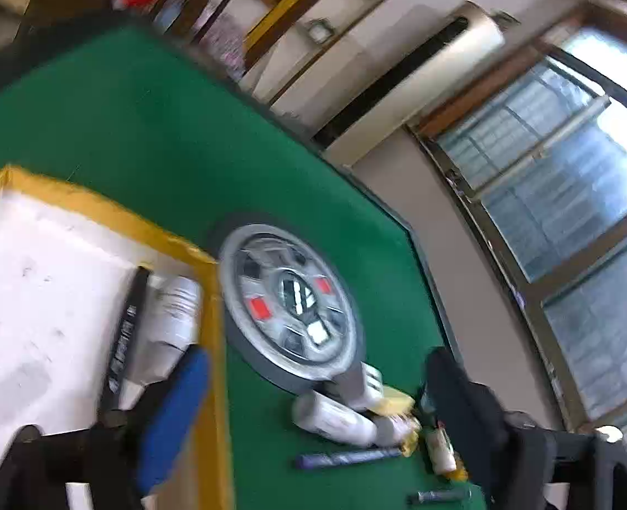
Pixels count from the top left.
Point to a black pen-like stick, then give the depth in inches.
(126,329), 7.3 inches
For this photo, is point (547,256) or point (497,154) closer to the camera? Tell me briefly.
Point (547,256), it seems.
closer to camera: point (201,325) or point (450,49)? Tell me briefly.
Pretty sure it's point (201,325).
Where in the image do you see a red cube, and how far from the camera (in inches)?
I don't see a red cube.
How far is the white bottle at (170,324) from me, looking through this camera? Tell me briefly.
About 7.7 inches from the camera.
